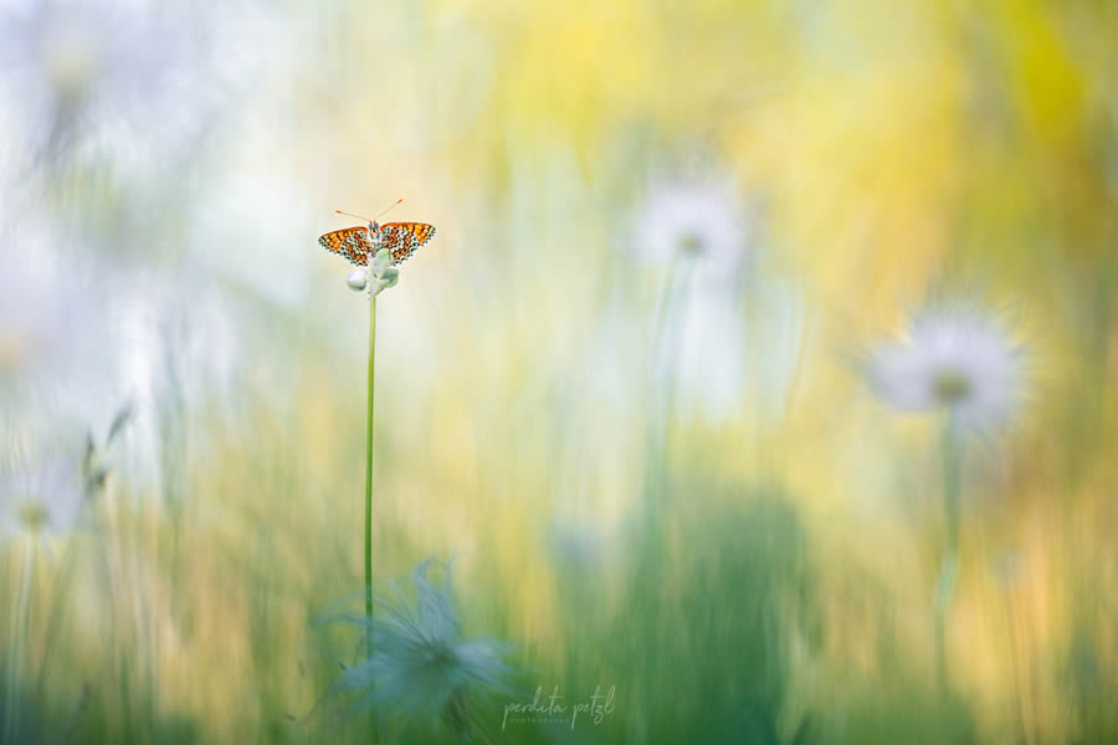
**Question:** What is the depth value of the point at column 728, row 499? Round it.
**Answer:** 49 centimeters

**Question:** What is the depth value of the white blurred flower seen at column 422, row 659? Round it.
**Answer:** 33 centimeters

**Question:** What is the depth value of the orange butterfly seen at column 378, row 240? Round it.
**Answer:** 37 centimeters

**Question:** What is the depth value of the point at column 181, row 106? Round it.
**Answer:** 49 centimeters

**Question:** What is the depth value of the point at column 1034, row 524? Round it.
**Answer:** 52 centimeters

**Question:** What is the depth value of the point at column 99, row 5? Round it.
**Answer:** 48 centimeters

